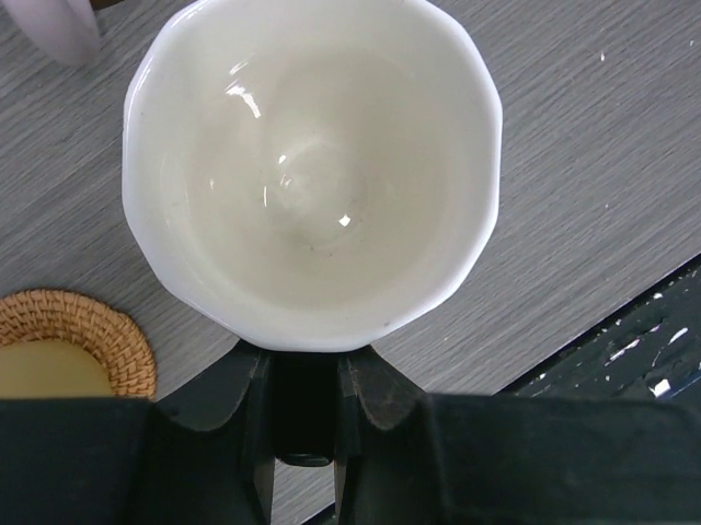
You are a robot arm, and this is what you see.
How far does the camera sit from the spot at (395, 405)? -> 7.8 centimeters.
I'd like to know the distance between the spot at (75, 118) and the yellow cup at pixel (11, 372). -> 12.0 centimeters.
How far does the camera sit from the yellow cup at pixel (11, 372)? -> 19.0 centimeters.
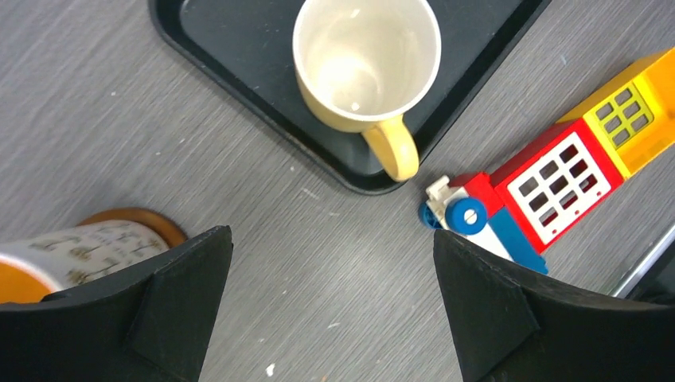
How far does the camera sit from the yellow mug at pixel (367, 68)? -> 28.0 centimeters.
I'd like to know the distance between the yellow mug at pixel (367, 68) and the spot at (562, 286). -> 23.3 centimeters.
How far does the camera sit from the black tray at pixel (231, 40)? -> 27.5 centimeters.
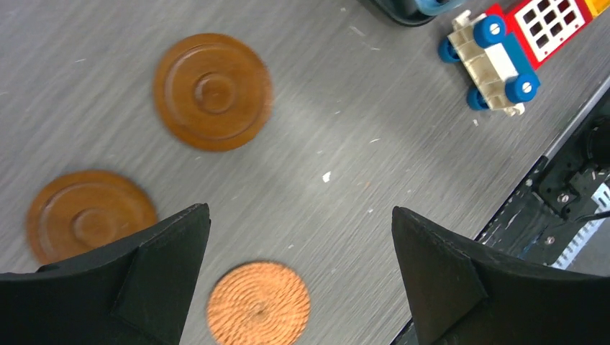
How far does the camera sit from the woven coaster at pixel (259, 310)? -> 32.7 centimeters.
I'd like to know the distance between the spot at (125, 69) and the spot at (495, 246). -> 45.0 centimeters.
How far does the camera sit from the spot at (162, 83)? -> 28.1 centimeters.
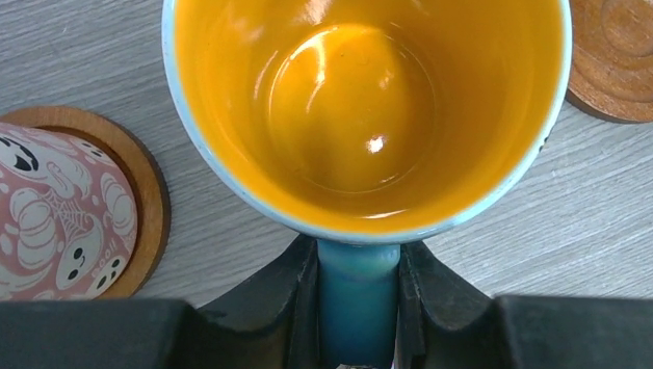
How far does the camera sit from the pink cup at pixel (20, 207)? -> 14.8 centimeters.
I'd like to know the distance between the pink cup at pixel (20, 207) and the blue cup at pixel (366, 81). -> 11.6 centimeters.
How far does the camera sit from the blue cup at pixel (366, 81)? -> 14.4 centimeters.
